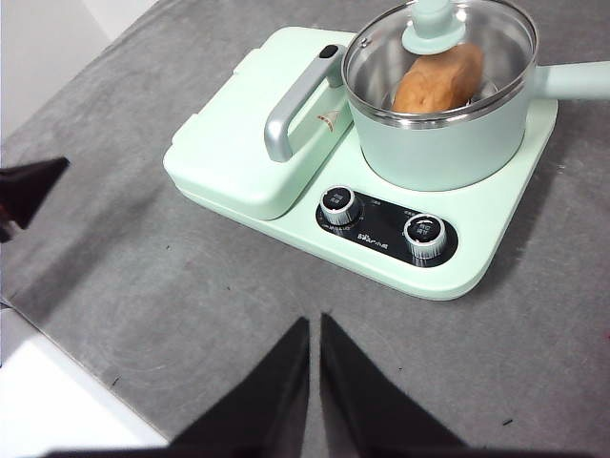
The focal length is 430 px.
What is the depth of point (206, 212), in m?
0.531
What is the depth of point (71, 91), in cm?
80.3
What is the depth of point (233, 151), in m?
0.442
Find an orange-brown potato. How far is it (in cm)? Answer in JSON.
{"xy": [438, 79], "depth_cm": 35.1}
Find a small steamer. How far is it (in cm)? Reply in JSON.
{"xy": [438, 143], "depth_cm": 33.8}
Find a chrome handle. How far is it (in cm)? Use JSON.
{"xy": [295, 105], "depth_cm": 40.2}
